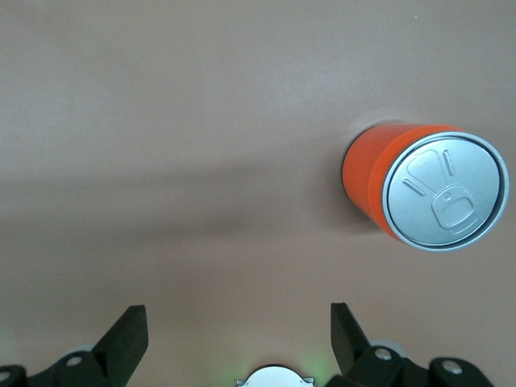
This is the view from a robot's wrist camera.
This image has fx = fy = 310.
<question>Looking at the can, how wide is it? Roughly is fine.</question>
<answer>Approx. 16 centimeters</answer>
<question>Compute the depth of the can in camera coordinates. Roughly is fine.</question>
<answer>Approx. 41 centimeters</answer>
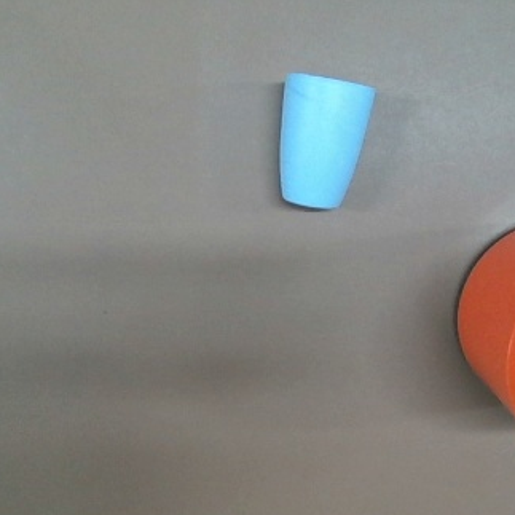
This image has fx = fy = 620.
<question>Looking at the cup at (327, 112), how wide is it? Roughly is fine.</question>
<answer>Approx. 7 centimeters</answer>
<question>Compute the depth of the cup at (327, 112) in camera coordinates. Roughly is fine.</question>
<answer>Approx. 50 centimeters</answer>
